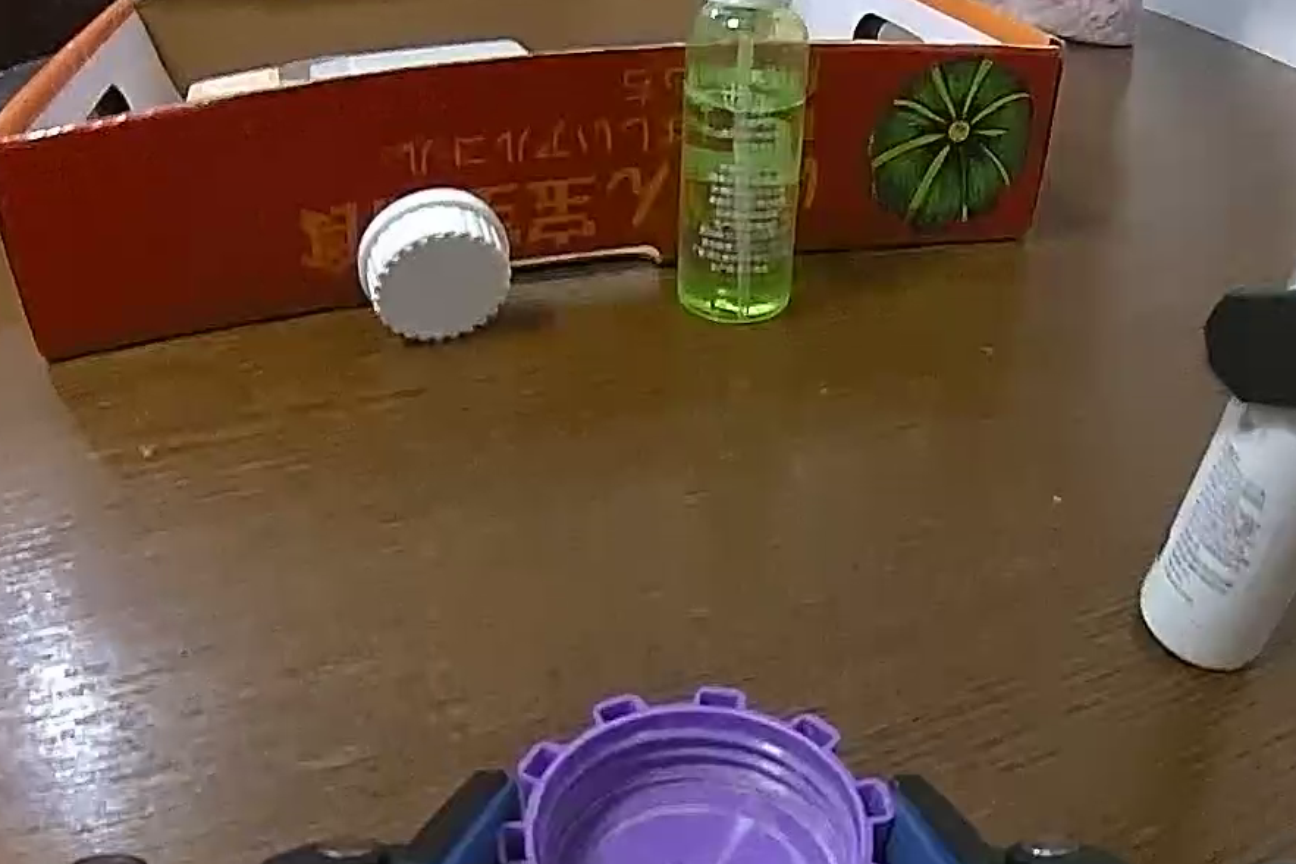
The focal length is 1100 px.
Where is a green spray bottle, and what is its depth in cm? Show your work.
Pixel: (744, 135)
Edges: (683, 87), (808, 96)
Size in pixels = √((808 - 683)² + (96 - 87)²) = 125 px
Real size ≈ 3.2 cm
Depth = focal length × real size / size in pixels = 1100 × 3.2 / 125 = 28.2 cm
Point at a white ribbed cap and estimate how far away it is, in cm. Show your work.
Pixel: (430, 272)
Edges: (362, 283), (508, 246)
Size in pixels = √((508 - 362)² + (283 - 246)²) = 151 px
Real size ≈ 3.9 cm
Depth = focal length × real size / size in pixels = 1100 × 3.9 / 151 = 28.4 cm
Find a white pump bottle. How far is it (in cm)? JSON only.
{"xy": [1236, 521], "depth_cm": 18.0}
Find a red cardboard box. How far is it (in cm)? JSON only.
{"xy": [195, 228], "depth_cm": 27.4}
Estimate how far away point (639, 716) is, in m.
0.151
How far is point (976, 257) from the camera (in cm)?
34.9
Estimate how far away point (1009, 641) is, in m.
0.208
